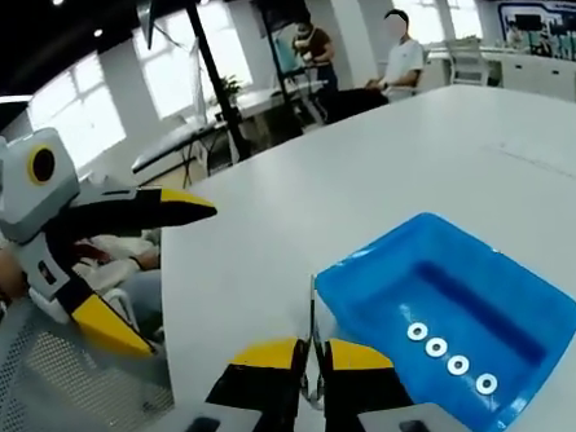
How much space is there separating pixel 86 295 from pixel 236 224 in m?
0.306

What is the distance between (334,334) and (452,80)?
10.150 ft

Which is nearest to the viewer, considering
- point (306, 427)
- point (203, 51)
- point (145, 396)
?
point (306, 427)

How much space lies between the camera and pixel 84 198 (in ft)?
0.599

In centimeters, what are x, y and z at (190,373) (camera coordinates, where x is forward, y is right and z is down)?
(21.3, -9.3, 14.6)

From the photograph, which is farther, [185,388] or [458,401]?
[185,388]

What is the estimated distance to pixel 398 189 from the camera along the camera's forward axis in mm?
363

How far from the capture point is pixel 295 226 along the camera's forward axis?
36.6 centimetres

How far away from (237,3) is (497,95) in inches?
168.58

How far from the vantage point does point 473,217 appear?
0.265 meters

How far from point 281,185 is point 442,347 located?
38.1cm

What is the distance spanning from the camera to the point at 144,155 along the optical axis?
2.443ft

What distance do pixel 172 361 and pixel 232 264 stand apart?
5.72 inches

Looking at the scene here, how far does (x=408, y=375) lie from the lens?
156mm

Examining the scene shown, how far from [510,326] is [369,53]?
153.36 inches

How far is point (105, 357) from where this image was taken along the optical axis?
190mm

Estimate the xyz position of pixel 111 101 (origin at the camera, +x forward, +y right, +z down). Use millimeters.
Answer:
(3235, -2697, -1664)

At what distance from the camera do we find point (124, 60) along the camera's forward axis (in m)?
3.064

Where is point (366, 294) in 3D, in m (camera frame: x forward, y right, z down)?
(0.222, 0.067, 0.068)

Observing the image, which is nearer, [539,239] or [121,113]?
[539,239]

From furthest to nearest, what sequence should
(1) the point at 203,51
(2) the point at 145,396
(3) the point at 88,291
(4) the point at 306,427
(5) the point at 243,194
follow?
1. (1) the point at 203,51
2. (5) the point at 243,194
3. (2) the point at 145,396
4. (4) the point at 306,427
5. (3) the point at 88,291

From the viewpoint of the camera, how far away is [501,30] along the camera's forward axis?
411.9cm

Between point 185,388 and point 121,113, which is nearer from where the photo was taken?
point 185,388
